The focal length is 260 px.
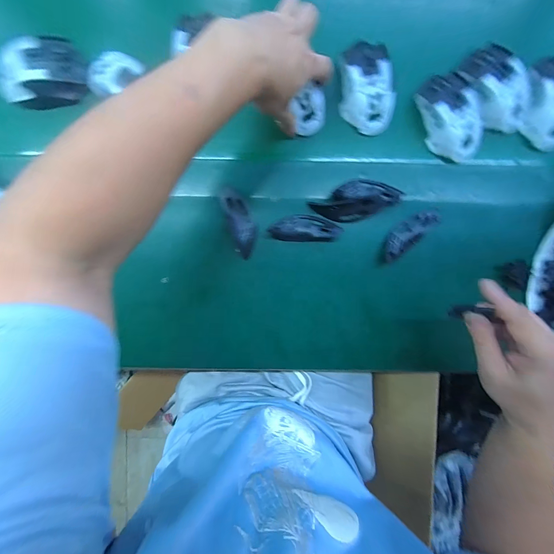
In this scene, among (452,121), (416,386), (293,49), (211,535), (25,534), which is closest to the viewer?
(25,534)

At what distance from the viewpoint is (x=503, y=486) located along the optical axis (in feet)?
0.956

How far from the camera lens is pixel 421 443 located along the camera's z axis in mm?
434

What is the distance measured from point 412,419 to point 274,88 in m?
0.526

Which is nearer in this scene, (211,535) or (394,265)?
(211,535)

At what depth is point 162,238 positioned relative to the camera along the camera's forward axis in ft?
1.203

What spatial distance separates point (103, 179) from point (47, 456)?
159mm

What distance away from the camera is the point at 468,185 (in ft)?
1.215

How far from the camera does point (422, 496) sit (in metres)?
0.426

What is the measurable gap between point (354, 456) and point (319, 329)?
9.23 inches

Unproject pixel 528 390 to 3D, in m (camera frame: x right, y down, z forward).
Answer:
(0.246, 0.111, 0.254)

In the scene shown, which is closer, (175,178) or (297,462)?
(175,178)

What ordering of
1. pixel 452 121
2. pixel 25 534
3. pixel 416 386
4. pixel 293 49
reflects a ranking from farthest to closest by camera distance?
pixel 416 386
pixel 452 121
pixel 293 49
pixel 25 534

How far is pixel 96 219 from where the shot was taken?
17.6cm

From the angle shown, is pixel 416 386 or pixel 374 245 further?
pixel 416 386

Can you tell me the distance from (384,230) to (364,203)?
48 mm

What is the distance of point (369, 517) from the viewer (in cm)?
31.9

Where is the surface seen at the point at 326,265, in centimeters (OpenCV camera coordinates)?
(7.1, -1.7, 37.2)

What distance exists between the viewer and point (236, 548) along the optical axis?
0.204 m

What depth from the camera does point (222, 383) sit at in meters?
0.439

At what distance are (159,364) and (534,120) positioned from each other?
623 mm

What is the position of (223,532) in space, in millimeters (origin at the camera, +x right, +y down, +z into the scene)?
(-43, 206, 210)

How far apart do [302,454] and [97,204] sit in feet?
1.229
